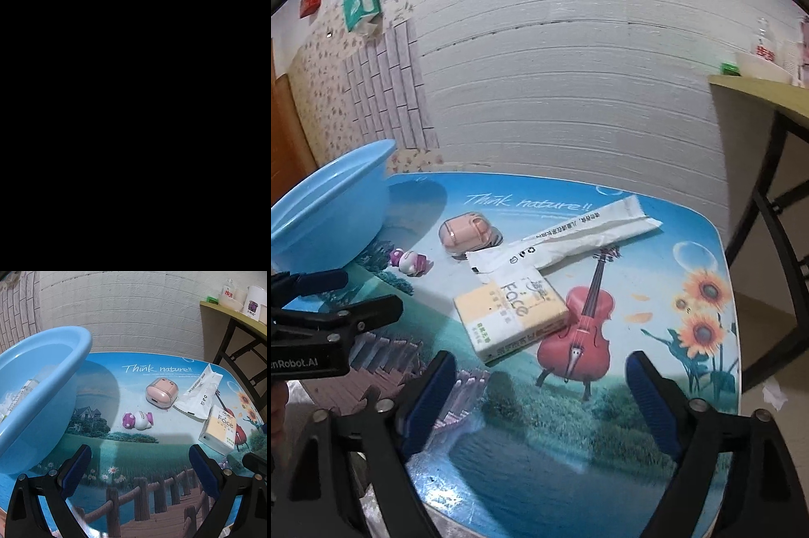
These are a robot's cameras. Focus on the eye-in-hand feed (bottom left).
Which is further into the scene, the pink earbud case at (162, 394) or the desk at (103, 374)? I'd go with the desk.
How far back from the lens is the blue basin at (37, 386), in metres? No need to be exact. Close to 0.05 metres.
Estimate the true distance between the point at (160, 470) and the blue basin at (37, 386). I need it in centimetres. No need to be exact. That's roughly 13 centimetres.
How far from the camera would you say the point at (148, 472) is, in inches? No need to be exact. The depth is 5 inches.
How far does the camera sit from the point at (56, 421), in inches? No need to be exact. Somewhere near 4 inches.
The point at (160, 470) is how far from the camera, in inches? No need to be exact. Maybe 5 inches.
